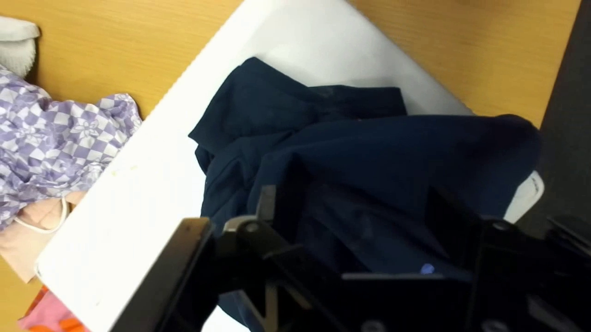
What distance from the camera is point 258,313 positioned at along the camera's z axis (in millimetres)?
112

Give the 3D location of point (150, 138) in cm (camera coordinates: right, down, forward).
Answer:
(-12.5, -2.5, 29.5)

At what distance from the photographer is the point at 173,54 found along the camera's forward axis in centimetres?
44.1

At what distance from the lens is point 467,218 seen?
0.135m

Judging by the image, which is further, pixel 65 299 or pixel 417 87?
pixel 65 299

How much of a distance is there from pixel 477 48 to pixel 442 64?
0.141 feet

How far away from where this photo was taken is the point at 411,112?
0.257 m

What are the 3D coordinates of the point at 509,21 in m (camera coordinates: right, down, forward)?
(0.250, -0.169, 0.394)

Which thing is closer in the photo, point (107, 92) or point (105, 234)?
point (105, 234)

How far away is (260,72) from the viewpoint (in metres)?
0.261

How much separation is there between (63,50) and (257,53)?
1.144ft

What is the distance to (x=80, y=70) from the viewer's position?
45.9cm

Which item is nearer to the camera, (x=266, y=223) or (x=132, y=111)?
(x=266, y=223)

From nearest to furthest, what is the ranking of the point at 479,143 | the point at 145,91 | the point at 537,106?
1. the point at 479,143
2. the point at 537,106
3. the point at 145,91

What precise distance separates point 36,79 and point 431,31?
524 millimetres

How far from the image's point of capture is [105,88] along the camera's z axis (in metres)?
0.458

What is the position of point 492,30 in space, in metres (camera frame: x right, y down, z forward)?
(0.231, -0.160, 0.397)

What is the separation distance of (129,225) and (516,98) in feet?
1.444

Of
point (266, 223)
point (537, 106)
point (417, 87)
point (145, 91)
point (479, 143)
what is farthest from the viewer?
point (145, 91)

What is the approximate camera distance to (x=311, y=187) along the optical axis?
0.194 metres

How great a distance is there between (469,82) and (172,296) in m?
0.419

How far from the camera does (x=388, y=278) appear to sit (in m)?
0.097

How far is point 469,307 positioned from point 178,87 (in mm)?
265
